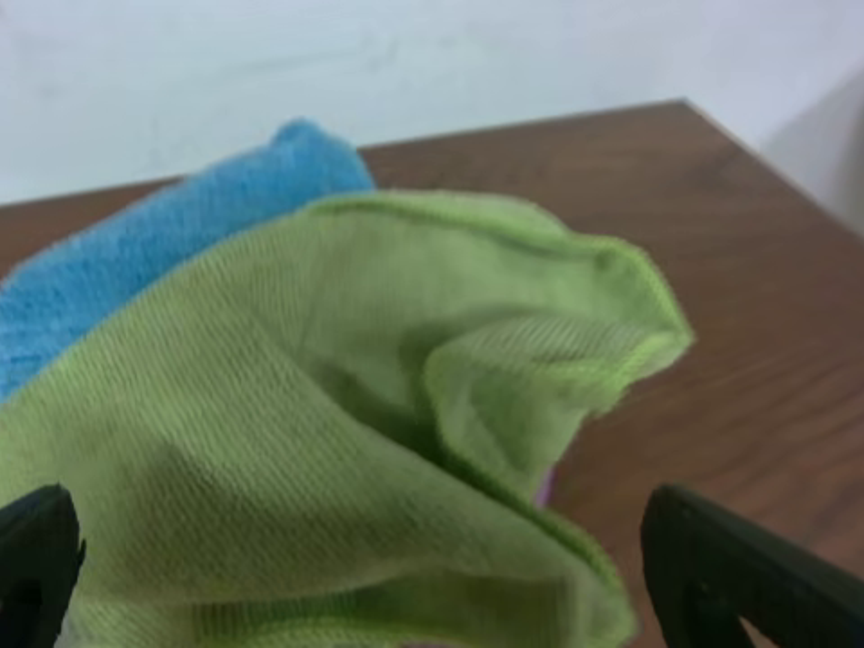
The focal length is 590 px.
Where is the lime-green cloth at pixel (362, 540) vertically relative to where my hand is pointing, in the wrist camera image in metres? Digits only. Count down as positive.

+0.027

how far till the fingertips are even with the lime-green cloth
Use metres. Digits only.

0.025

